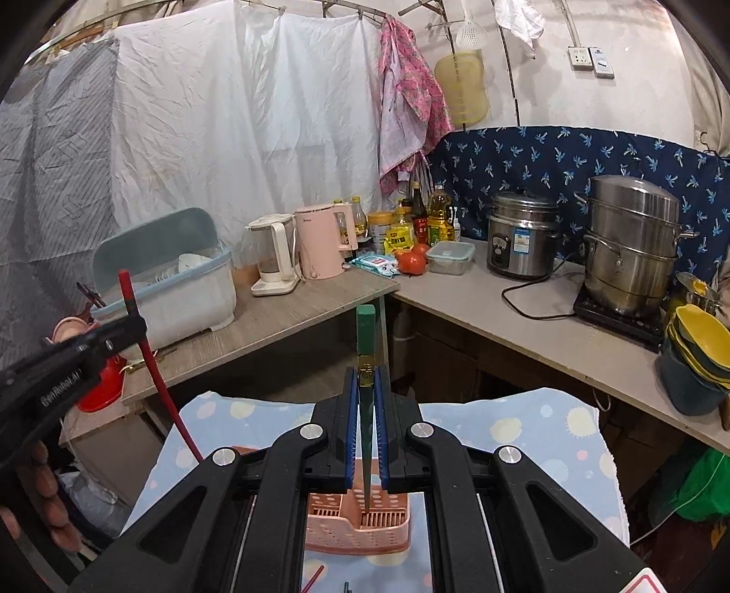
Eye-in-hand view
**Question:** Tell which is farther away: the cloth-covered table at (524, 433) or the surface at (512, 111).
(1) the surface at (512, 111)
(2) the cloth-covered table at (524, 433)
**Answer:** 1

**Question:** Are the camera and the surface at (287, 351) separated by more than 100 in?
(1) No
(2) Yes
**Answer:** 1

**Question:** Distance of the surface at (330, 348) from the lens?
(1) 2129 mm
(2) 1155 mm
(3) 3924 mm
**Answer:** 2

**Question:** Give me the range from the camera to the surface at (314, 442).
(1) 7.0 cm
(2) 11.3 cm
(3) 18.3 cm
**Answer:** 1

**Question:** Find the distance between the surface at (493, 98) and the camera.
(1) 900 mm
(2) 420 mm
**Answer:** 1

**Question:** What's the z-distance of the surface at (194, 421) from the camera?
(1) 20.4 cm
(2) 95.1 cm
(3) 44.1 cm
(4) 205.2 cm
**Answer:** 3

